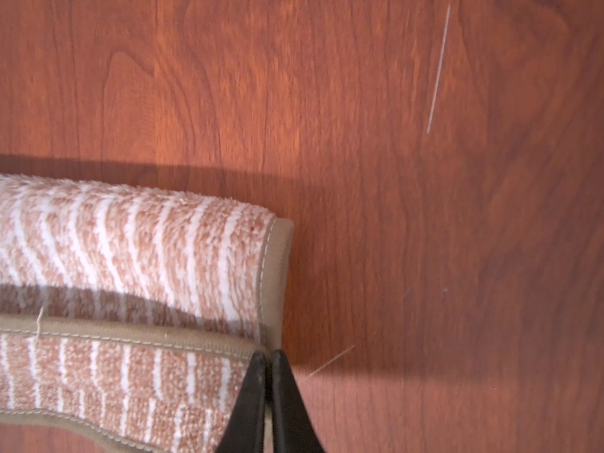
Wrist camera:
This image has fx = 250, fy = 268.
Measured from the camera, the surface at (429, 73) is 0.109 m away.
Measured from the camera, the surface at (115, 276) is 0.095 m away.
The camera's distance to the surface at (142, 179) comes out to 0.111 m.
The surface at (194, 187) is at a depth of 0.112 m.
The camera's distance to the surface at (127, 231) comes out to 0.096 m.
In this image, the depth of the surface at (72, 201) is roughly 0.098 m.
